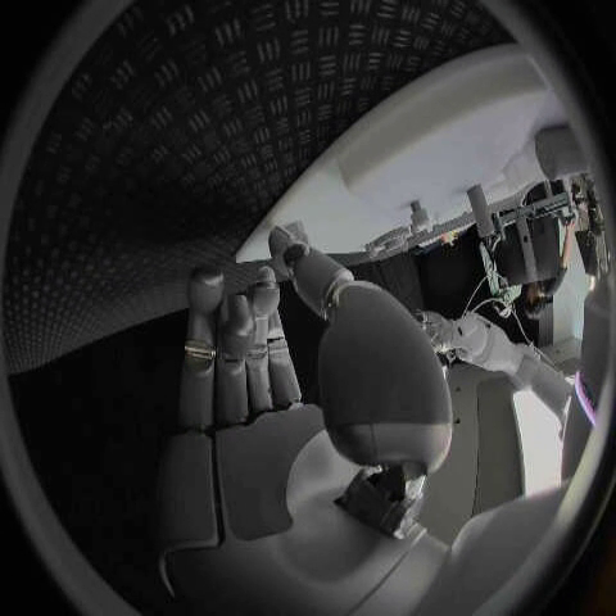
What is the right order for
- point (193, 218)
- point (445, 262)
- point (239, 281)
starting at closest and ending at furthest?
1. point (193, 218)
2. point (239, 281)
3. point (445, 262)

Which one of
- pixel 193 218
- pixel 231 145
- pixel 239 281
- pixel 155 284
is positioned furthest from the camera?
pixel 239 281

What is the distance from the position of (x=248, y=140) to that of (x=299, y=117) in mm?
20

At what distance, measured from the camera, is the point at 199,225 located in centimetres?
8.3

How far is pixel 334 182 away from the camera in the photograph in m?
0.085

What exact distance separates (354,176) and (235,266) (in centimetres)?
13.7

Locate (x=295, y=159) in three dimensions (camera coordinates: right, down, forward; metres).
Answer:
(-0.003, -0.055, 0.069)

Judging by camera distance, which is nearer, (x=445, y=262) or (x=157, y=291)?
(x=157, y=291)

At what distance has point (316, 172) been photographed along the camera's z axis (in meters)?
0.075

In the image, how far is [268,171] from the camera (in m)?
0.070

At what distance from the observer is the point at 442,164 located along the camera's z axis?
6.0 centimetres

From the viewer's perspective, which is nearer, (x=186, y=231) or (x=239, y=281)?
(x=186, y=231)

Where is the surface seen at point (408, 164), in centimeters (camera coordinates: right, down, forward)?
(4.6, -5.0, 5.8)

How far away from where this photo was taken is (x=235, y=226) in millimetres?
103

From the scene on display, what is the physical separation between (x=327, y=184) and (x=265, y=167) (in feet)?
0.117

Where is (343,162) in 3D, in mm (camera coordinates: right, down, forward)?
(18, -52, 66)

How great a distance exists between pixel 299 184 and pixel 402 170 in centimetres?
5.1

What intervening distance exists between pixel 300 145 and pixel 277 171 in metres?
0.016

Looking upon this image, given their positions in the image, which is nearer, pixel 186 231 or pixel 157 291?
pixel 186 231

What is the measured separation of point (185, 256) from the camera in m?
0.104

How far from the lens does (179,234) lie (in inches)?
3.16

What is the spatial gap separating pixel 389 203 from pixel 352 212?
39 mm

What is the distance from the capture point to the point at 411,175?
67mm
